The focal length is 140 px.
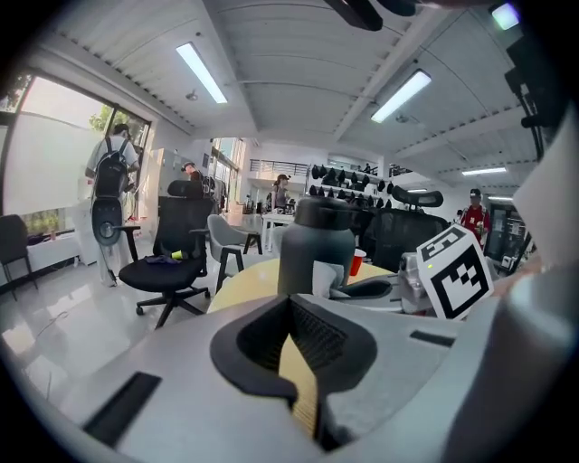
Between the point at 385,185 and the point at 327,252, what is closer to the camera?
the point at 327,252

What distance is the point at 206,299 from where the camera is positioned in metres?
1.142

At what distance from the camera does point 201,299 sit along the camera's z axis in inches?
44.28

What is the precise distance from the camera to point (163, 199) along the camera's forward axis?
1.040 meters

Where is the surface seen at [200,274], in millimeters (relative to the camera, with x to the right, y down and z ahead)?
(-637, 345, 865)

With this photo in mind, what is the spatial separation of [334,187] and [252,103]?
2416mm

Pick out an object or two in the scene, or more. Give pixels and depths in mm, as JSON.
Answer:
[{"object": "cloth", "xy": [325, 276], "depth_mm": 172}, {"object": "kettle", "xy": [317, 250], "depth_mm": 193}]

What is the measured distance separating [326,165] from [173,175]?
328.2 centimetres

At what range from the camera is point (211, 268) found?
174.7cm

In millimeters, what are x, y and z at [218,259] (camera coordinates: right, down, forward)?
(-457, 211, 829)

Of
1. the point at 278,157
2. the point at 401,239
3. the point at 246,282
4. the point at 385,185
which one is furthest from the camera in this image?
the point at 278,157

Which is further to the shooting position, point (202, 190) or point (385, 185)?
point (385, 185)

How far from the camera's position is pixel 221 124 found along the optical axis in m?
2.912

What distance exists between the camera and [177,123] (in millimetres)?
2276

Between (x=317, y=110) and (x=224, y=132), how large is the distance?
2.392 meters

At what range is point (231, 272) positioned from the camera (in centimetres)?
87.9

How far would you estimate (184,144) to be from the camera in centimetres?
283.3

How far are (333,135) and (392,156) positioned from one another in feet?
5.912
